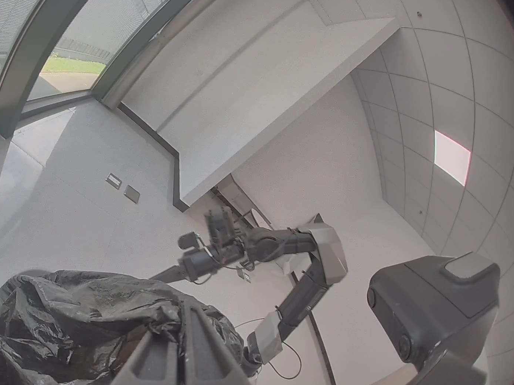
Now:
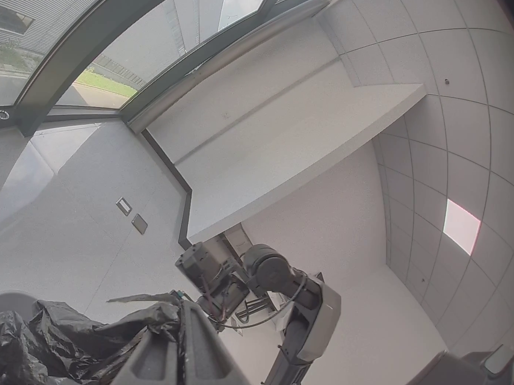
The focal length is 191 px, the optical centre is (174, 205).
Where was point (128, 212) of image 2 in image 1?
[119, 185]
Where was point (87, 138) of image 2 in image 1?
[66, 125]
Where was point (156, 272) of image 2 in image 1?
[156, 236]
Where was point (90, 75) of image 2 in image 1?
[55, 61]
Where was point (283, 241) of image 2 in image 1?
[277, 188]
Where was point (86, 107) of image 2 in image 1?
[58, 95]
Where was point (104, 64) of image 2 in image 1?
[67, 46]
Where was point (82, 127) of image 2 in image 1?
[58, 115]
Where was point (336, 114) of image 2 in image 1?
[309, 55]
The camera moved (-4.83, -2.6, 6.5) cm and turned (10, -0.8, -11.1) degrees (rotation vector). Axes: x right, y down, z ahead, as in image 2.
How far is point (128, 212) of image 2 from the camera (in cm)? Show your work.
Match in image 1: (119, 185)
Lens distortion: small
Without the rotation = (119, 185) rotated by (-10, 0.8, 11.1) degrees = (124, 208)
Shift in x = 124 - 128 = -4 px, too small to triangulate
Estimated depth ≈ 130.2 cm
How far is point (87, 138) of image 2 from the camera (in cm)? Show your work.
Match in image 1: (66, 125)
Lens distortion: too large to triangulate
Estimated depth ≈ 132.2 cm
